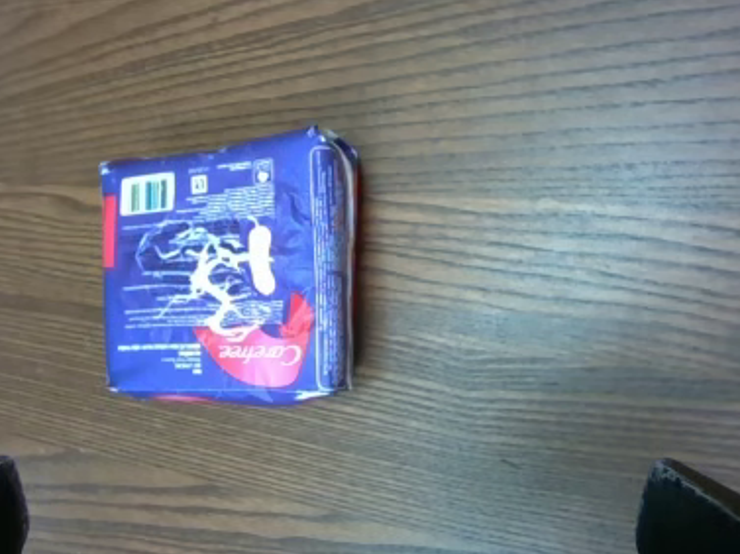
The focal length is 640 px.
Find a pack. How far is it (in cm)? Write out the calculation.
Location: (226, 276)
Endpoints: (228, 147), (238, 400)
Size in the image = sqrt((238 - 228)**2 + (400 - 147)**2) = 253 px
Actual size ~ 11.8 cm
Distance = focal length * actual size / size in the image = 640 * 11.8 / 253 = 29.8 cm
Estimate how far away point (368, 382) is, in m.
0.324
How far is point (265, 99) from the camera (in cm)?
35.9
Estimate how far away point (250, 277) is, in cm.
28.8
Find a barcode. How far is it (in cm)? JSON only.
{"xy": [154, 189], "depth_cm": 31.3}
